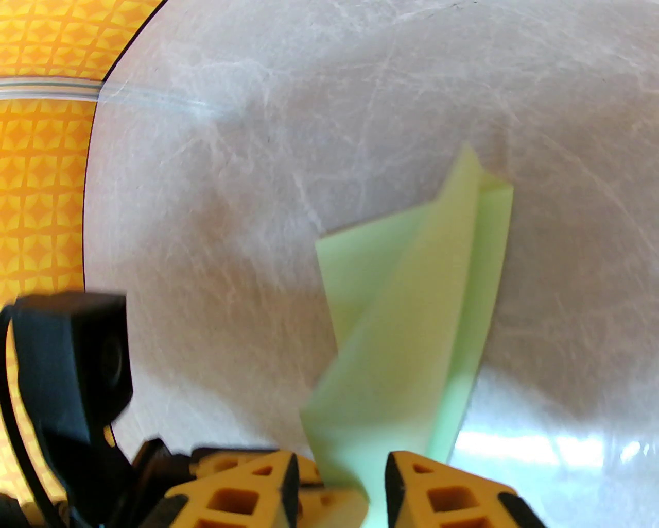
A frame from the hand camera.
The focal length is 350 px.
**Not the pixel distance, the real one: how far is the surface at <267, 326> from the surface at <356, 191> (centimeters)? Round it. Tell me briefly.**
Between the surface at <267, 326> and the surface at <356, 191>, the distance is 9 centimeters.

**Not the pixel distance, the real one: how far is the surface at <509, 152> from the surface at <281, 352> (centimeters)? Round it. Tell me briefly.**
Between the surface at <509, 152> and the surface at <281, 352>, the distance is 14 centimeters.

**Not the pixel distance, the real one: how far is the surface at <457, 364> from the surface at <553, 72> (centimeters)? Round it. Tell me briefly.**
Between the surface at <457, 364> and the surface at <553, 72>, the distance is 11 centimeters.

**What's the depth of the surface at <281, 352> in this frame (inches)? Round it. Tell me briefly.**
The depth of the surface at <281, 352> is 7 inches.

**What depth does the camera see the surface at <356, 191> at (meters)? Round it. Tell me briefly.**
The z-distance from the camera to the surface at <356, 191> is 0.14 meters.

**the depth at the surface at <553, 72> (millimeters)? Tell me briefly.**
The estimated depth of the surface at <553, 72> from the camera is 85 millimeters.

